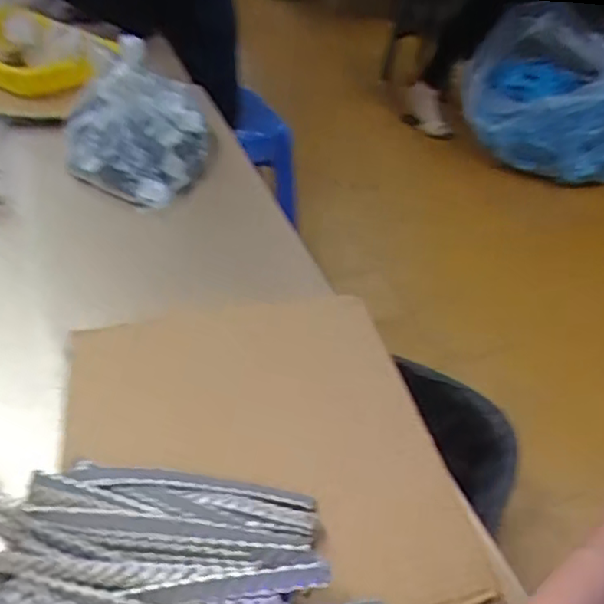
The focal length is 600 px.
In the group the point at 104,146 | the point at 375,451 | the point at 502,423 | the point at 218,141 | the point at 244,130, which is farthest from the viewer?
the point at 244,130

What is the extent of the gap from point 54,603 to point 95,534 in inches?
1.73

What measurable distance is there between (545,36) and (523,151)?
20.67 inches

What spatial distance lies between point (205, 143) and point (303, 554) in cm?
51.2

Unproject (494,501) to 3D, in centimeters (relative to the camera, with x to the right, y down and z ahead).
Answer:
(26.3, 27.2, 82.4)

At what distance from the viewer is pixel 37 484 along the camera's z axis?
393mm

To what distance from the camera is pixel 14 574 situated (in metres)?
0.341

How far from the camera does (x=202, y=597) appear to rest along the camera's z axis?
0.334m

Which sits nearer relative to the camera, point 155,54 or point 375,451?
point 375,451

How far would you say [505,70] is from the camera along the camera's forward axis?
256.0 cm

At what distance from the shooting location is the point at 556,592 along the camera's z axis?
0.281 meters

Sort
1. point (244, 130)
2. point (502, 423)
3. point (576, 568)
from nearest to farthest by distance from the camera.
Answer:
point (576, 568) → point (502, 423) → point (244, 130)

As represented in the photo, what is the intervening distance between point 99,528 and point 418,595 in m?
0.199

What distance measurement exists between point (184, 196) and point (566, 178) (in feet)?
6.494

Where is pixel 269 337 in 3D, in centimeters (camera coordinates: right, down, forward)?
(-2.7, 3.0, 50.9)

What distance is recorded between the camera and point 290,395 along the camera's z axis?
0.488 metres

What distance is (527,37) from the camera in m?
2.458

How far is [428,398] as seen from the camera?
0.970 meters

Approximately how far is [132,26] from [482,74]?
203.6 cm

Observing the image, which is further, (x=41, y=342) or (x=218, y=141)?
(x=218, y=141)

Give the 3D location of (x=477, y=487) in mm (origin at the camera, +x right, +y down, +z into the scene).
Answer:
(263, 278, 907)

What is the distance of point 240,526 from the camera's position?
379 mm

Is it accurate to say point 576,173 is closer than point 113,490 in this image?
No
